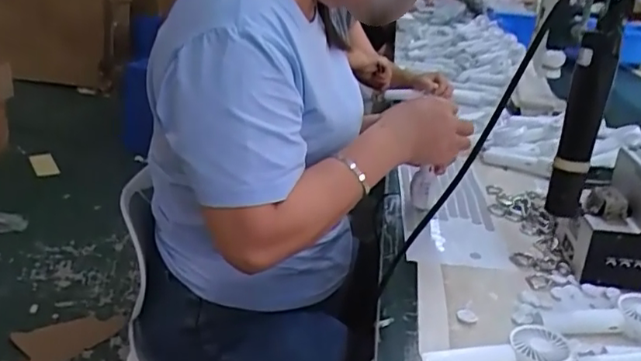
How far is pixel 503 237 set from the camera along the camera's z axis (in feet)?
2.68

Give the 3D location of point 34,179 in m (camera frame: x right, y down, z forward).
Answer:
(-1.201, -0.003, 2.491)

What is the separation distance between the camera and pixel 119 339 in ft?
5.17

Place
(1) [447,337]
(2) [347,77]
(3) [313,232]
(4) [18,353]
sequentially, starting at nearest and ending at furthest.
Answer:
(1) [447,337] → (3) [313,232] → (2) [347,77] → (4) [18,353]

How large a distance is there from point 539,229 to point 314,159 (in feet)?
1.14

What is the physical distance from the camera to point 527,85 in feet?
4.58

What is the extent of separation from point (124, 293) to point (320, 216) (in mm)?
1283

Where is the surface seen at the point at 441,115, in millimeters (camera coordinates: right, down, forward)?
(147, -79, 716)

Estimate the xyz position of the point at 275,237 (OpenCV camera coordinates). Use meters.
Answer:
(-0.049, 0.062, 0.639)

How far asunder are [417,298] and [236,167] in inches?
9.72

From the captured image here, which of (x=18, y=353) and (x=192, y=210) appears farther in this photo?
(x=18, y=353)

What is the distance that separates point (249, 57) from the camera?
0.61 metres

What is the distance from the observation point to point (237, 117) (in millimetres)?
588

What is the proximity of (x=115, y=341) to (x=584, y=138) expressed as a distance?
1.34 metres

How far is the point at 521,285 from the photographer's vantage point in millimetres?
692

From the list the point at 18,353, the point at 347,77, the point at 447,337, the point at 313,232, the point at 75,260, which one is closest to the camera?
the point at 447,337

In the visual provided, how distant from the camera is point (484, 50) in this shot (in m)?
1.74

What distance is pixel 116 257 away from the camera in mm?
1958

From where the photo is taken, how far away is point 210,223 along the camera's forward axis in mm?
648

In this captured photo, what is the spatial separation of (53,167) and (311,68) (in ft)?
6.97

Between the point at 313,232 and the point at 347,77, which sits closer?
the point at 313,232

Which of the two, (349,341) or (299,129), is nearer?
(299,129)

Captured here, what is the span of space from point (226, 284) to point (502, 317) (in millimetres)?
339
